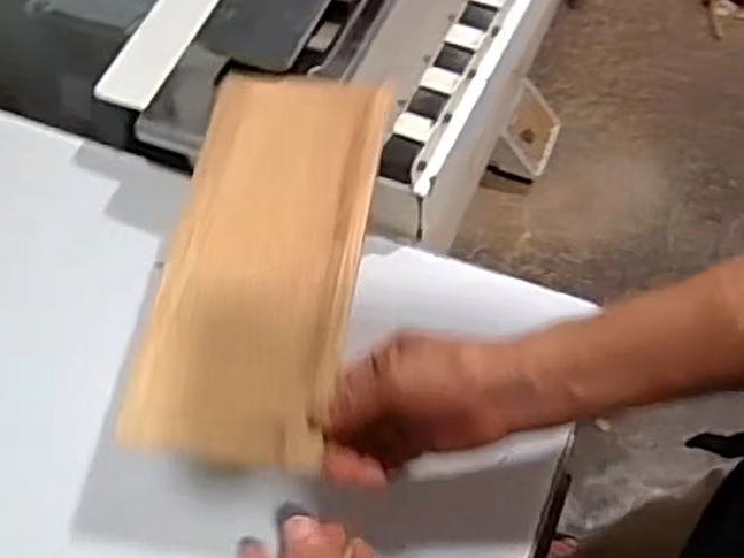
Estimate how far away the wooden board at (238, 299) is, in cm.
56.9
